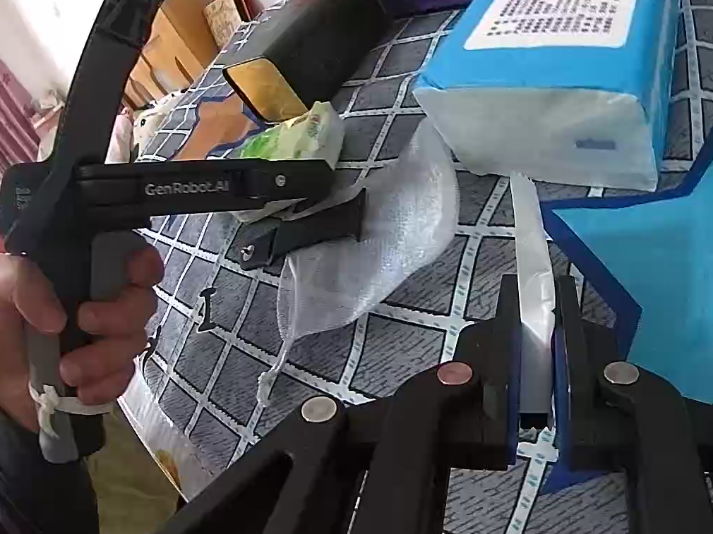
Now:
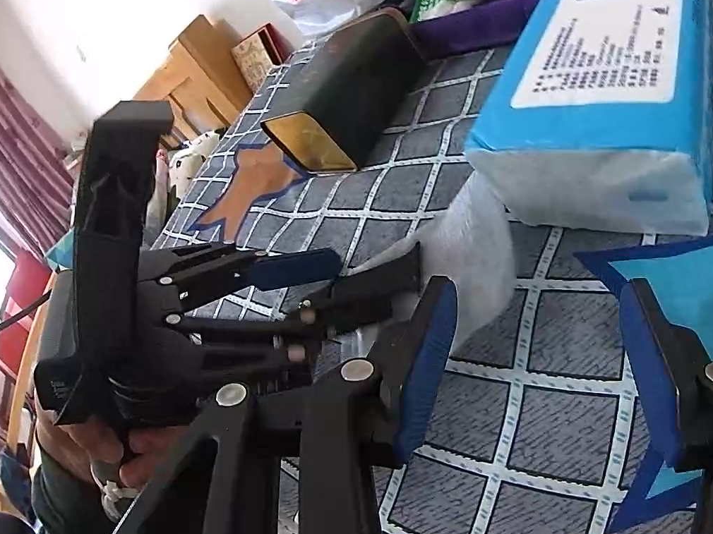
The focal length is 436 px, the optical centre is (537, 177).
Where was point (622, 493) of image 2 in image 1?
[555, 451]
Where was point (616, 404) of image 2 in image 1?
hidden
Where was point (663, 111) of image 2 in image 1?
[614, 55]
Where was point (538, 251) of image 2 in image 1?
[484, 200]
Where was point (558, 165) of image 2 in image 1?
[505, 105]
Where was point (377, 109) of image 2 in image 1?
[338, 61]
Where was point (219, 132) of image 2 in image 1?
[185, 90]
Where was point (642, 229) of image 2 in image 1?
[590, 182]
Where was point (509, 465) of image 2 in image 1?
hidden
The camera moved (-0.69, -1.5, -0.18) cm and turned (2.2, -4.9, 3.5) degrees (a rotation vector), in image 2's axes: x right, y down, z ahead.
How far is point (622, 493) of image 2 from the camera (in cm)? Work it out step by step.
Match in image 1: (555, 451)
Lens distortion: too large to triangulate
Depth by eye ~ 11.2 cm
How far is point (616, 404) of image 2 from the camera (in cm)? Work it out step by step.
Match in image 1: hidden, so can't triangulate
Depth by eye ~ 13.5 cm
